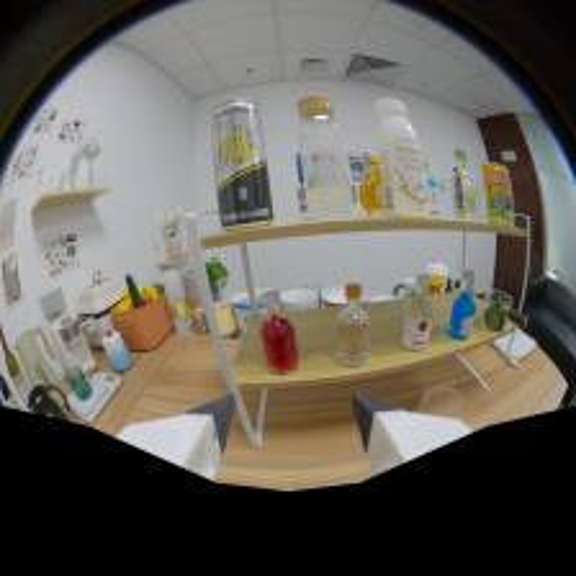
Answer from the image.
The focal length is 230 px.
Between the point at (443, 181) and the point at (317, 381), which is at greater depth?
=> The point at (443, 181).
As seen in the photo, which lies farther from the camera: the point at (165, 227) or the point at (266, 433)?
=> The point at (165, 227).
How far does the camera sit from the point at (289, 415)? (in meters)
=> Approximately 0.37 m.
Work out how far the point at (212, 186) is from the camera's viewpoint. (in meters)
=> Approximately 1.83 m.
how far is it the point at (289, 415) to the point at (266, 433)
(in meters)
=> Approximately 0.06 m.
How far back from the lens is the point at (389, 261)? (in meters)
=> Approximately 2.03 m.
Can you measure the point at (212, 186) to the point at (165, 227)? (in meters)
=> Approximately 0.82 m.
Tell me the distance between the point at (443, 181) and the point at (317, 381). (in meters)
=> Approximately 2.54 m.
